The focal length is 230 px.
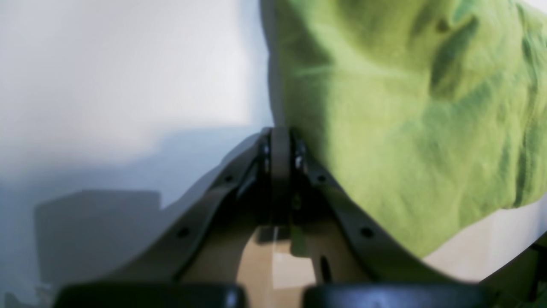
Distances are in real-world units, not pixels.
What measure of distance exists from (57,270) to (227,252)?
8.6cm

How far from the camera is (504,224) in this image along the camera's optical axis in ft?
0.620

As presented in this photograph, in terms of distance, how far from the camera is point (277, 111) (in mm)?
119

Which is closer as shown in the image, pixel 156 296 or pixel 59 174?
pixel 156 296

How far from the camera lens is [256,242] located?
0.412 ft

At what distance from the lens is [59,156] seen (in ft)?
0.310

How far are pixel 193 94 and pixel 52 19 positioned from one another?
0.058 meters

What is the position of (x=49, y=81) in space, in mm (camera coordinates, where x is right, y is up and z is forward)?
(-91, 30, 90)

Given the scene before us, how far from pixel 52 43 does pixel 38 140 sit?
39 mm

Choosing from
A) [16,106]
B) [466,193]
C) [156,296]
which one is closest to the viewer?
[156,296]

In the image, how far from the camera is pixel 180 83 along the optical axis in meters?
0.105

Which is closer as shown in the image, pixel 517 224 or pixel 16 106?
pixel 16 106

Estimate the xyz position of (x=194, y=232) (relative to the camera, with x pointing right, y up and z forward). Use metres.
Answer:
(-0.022, -0.020, 0.062)

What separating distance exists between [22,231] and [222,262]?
0.300ft

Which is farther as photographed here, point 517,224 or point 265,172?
point 517,224

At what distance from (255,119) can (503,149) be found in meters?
0.194

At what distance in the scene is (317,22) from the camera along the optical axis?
110 mm

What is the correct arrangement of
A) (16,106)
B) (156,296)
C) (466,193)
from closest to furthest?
1. (156,296)
2. (16,106)
3. (466,193)

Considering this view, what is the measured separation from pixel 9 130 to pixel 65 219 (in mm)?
41

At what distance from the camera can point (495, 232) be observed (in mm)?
187

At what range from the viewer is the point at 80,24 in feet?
0.299

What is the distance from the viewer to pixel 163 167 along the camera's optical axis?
0.107m

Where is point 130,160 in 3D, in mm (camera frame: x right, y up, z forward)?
(-66, -2, 102)
